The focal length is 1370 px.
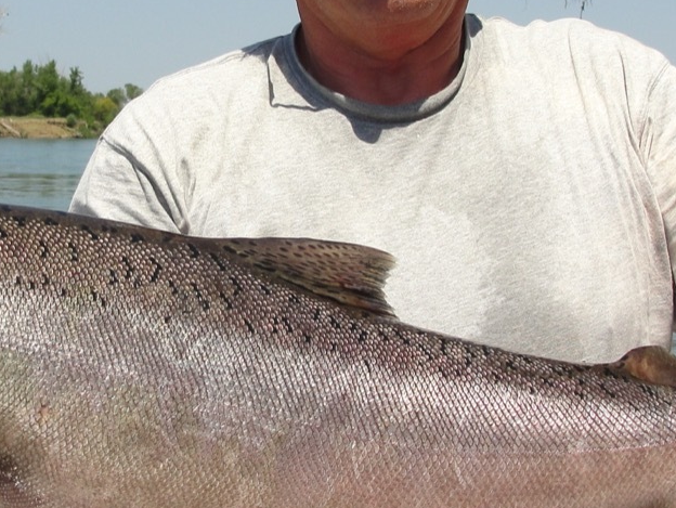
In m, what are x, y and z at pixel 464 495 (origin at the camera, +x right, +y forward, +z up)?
(0.24, 2.64, -0.46)

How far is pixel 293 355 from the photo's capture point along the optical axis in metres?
2.68

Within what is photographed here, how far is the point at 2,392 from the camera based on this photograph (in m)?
2.52

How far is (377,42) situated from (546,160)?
1.46 ft

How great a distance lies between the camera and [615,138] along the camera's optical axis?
2976 millimetres

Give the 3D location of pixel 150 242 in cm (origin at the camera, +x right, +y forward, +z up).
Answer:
(-38, 278, 2)

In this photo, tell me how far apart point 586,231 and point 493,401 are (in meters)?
0.45

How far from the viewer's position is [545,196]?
9.64 ft

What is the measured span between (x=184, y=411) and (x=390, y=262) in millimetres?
536

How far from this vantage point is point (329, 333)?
272 centimetres

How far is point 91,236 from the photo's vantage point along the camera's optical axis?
2.77 metres

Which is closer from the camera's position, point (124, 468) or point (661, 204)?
point (124, 468)

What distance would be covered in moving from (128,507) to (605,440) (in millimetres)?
917

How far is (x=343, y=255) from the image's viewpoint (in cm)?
278

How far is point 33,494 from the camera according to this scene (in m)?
2.52

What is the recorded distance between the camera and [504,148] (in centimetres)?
300

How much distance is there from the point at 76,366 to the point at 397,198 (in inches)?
31.9

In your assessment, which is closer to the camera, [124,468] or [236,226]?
[124,468]

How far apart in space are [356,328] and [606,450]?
1.73 ft

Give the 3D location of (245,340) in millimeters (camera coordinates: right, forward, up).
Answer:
(-182, 2685, -170)
